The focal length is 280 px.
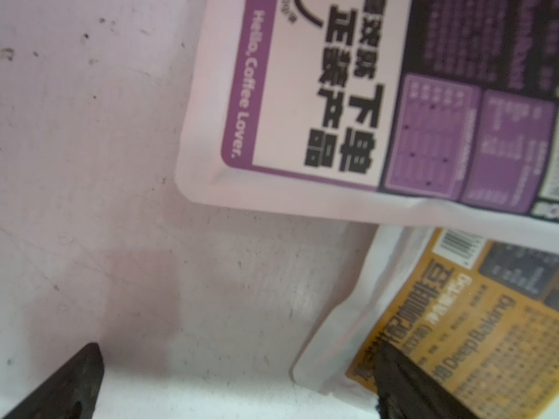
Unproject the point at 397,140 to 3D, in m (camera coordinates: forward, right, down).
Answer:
(0.076, 0.029, -0.016)

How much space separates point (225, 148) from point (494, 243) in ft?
0.273

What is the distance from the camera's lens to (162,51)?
7.6 centimetres

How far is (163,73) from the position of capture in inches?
3.04

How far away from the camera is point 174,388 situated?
0.098 m

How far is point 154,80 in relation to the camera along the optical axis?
77mm

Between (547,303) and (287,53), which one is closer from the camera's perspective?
(287,53)

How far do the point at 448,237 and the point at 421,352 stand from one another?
0.125 ft

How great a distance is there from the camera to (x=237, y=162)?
0.074 m

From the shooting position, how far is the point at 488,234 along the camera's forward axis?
86mm

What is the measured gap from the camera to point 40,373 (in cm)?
8.8

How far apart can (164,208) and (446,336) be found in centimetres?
9.9

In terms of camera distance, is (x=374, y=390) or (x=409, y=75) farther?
(x=374, y=390)

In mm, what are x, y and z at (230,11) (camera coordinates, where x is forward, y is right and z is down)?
(69, -13, -47)

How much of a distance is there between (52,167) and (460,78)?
0.378 ft

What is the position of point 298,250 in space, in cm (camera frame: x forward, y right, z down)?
(9.6, 0.6, 1.3)

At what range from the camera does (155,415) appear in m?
0.099

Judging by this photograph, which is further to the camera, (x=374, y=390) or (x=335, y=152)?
(x=374, y=390)

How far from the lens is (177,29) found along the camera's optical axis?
2.97 inches

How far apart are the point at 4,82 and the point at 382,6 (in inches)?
4.15

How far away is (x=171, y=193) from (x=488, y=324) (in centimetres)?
10.7
